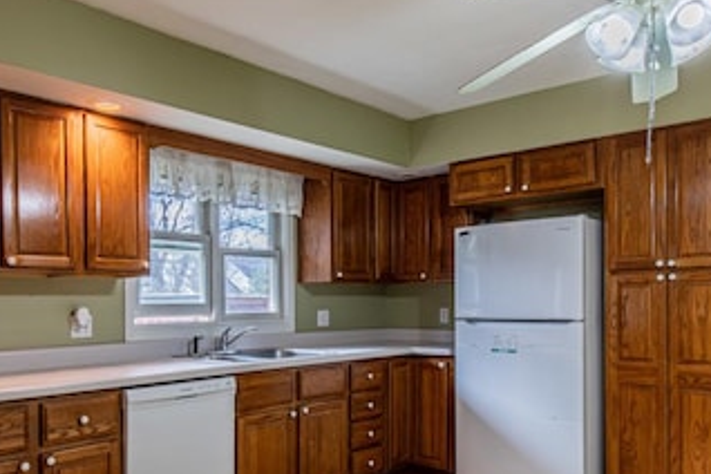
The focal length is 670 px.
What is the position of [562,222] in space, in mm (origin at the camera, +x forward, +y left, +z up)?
(3854, -1105, 62)

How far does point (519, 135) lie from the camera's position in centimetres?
424

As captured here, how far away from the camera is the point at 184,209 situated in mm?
3959

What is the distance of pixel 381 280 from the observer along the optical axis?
4962mm

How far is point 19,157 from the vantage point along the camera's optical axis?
2.78m

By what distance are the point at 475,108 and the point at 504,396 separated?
1.79 meters

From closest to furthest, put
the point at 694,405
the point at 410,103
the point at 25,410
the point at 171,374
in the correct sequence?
1. the point at 25,410
2. the point at 171,374
3. the point at 694,405
4. the point at 410,103

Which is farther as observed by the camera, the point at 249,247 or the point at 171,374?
the point at 249,247

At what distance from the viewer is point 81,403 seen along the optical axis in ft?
8.70

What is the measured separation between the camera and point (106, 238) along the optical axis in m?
3.10

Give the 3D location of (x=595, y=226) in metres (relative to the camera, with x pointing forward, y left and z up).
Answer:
(3.96, -1.31, 0.04)

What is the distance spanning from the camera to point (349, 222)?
472cm

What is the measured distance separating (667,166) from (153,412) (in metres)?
2.89

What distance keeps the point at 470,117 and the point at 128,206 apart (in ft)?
7.49

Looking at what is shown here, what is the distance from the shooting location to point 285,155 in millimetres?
4186

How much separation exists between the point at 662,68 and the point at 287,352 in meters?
2.69

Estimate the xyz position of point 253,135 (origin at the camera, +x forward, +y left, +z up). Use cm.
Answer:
(367, 56, 54)

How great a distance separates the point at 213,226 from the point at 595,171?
2.22 m

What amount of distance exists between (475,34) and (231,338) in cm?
213

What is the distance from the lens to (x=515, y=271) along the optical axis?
3976mm

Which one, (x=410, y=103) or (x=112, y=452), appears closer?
(x=112, y=452)

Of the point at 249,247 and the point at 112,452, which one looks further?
the point at 249,247

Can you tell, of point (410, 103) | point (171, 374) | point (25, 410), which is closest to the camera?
point (25, 410)
